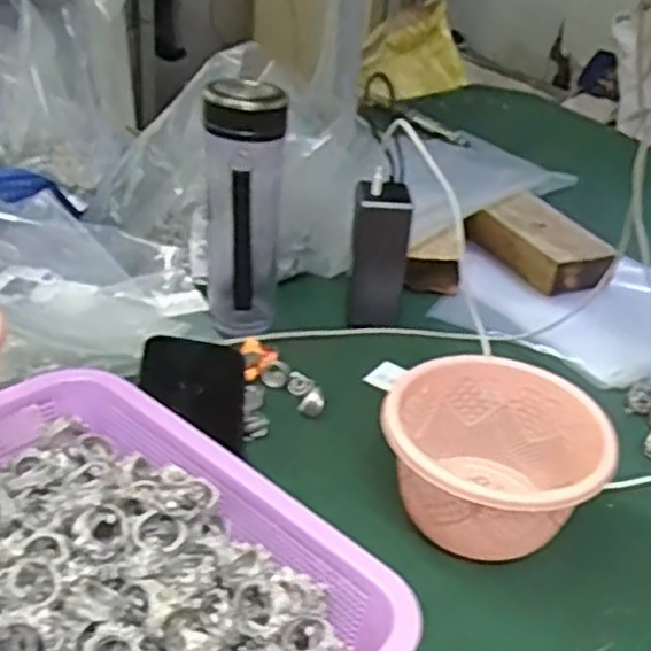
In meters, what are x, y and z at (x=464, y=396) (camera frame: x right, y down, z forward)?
(0.104, 0.053, 0.587)

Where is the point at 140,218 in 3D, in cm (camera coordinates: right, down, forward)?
(-18.3, -10.5, 81.6)

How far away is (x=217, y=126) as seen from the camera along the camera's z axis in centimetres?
65.4

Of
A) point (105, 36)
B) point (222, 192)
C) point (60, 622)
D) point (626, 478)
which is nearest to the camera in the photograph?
point (60, 622)

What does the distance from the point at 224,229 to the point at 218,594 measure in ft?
1.26

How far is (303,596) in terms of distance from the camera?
1.309 feet

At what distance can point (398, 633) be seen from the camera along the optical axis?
0.37m

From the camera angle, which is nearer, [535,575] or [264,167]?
[535,575]

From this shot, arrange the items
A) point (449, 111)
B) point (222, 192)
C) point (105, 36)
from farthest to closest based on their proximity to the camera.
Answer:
point (449, 111), point (105, 36), point (222, 192)

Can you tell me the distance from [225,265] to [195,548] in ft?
1.12

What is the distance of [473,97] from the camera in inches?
56.28

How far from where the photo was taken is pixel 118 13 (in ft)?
2.98

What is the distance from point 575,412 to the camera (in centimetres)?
55.8

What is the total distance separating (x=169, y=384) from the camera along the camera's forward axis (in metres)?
0.81

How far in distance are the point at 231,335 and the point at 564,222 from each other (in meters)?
0.42

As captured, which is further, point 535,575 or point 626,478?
point 626,478

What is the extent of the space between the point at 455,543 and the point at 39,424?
27.8 centimetres

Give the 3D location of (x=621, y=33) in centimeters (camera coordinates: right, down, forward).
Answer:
(70.6, -69.1, 192.5)

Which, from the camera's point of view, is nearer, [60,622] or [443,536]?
[60,622]

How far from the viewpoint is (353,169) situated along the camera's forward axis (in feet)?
2.63

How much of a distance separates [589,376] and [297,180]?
0.33 meters

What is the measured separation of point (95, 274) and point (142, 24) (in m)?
1.70

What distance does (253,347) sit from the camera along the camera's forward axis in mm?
709
